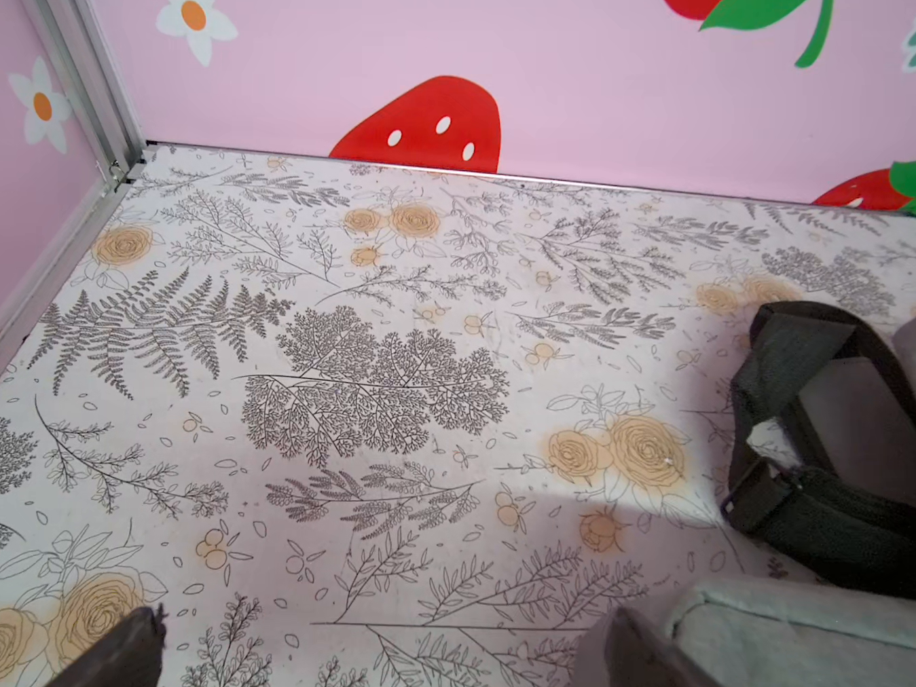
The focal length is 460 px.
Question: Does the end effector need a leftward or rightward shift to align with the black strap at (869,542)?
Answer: right

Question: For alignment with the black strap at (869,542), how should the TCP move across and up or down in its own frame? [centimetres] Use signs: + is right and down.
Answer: [19.7, 6.1]

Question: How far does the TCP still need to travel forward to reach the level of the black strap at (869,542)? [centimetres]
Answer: 7.4

